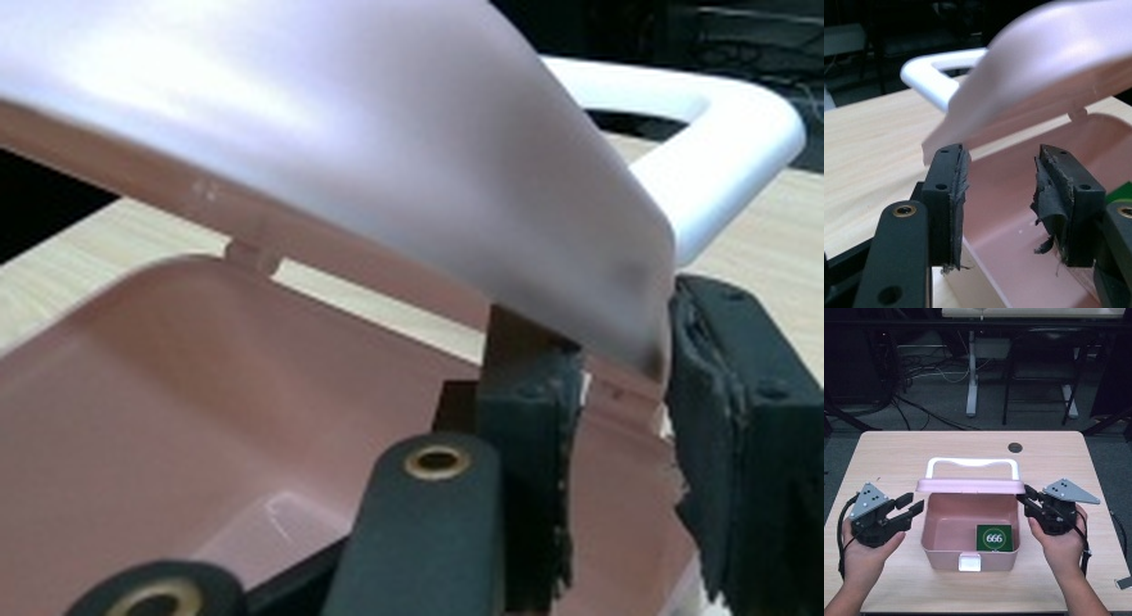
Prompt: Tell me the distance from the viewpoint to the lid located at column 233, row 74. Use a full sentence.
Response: The z-distance from the camera to the lid located at column 233, row 74 is 6.2 centimetres.

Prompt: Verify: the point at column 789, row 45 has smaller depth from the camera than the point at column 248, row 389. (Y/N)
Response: N

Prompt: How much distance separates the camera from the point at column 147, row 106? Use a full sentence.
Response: Seen from the camera, the point at column 147, row 106 lies at a depth of 6.3 centimetres.

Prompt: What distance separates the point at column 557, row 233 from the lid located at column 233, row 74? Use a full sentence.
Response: The distance from the point at column 557, row 233 to the lid located at column 233, row 74 is 3.1 centimetres.

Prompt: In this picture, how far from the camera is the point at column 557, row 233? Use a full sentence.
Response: The point at column 557, row 233 has a depth from the camera of 7.4 centimetres.

